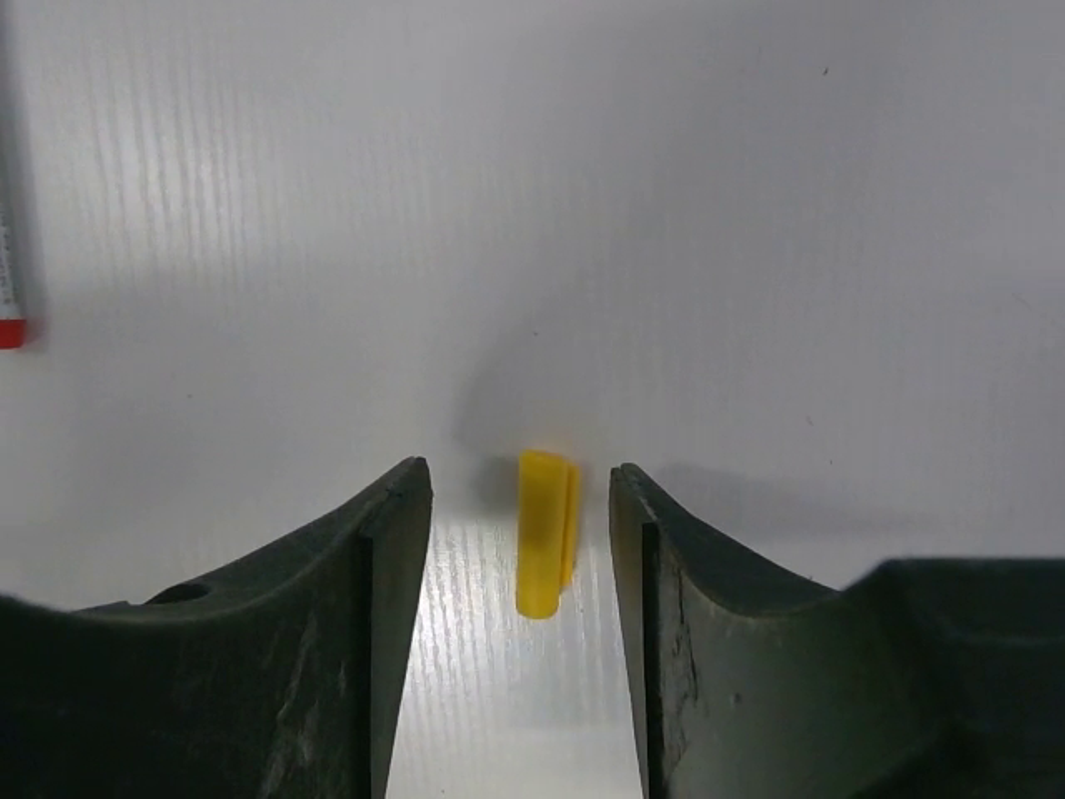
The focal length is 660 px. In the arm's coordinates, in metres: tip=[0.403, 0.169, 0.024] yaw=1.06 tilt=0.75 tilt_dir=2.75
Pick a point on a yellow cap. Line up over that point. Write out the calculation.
Yellow cap: pixel (546, 530)
Spot straight below the gripper: (536, 459)
Offset right in the picture ≈ 0.003 m
Offset up in the picture ≈ -0.018 m
Picture right, in the arm's axes = (cos(yaw), sin(yaw)) = (cos(1.06), sin(1.06)) = (0.489, 0.872)
Picture up, in the arm's axes = (-sin(yaw), cos(yaw)) = (-0.872, 0.489)
Move = offset right × picture right + offset up × picture up = 0.003 × (0.489, 0.872) + (-0.018) × (-0.872, 0.489) = (0.017, -0.006) m
Goal = tip + move = (0.403, 0.169) + (0.017, -0.006) = (0.420, 0.163) m
Distance to move = √(0.017² + (-0.006)²) = 0.018 m
Lined up before moving (within 0.02 m)? 0.018 < 0.02, so yes
